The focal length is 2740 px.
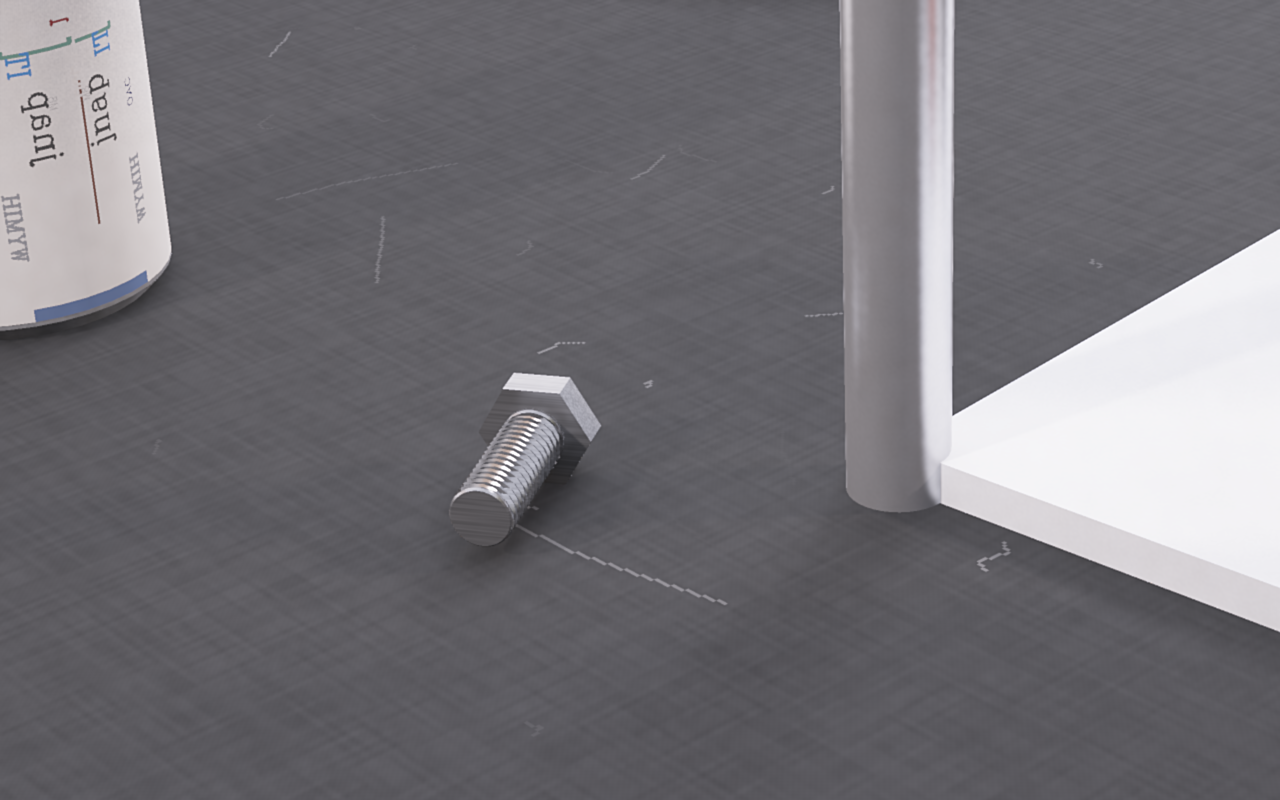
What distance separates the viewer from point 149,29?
2.475 feet

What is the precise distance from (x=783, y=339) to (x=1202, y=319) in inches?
3.28

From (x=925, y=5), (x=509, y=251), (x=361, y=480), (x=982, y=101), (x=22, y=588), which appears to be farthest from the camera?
(x=982, y=101)

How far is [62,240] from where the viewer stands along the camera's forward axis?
1.851 feet

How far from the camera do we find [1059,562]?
0.47 meters

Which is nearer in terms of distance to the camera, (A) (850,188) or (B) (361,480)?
(A) (850,188)

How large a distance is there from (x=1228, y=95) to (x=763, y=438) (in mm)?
211

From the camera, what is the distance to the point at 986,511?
0.48 m

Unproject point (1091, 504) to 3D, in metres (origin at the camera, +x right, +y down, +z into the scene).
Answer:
(0.078, 0.018, 0.472)

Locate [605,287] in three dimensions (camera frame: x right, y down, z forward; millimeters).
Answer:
(-7, -24, 584)

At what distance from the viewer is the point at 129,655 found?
1.499ft

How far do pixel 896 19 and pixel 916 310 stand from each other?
5.3 cm

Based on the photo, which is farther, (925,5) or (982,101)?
(982,101)

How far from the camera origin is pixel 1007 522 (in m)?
0.48

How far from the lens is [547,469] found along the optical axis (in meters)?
0.49

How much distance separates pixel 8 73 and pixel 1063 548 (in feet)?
0.75

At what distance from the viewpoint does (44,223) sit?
0.56 metres

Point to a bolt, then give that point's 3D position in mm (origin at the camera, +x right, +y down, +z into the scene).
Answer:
(522,454), at (-21, 10, 485)
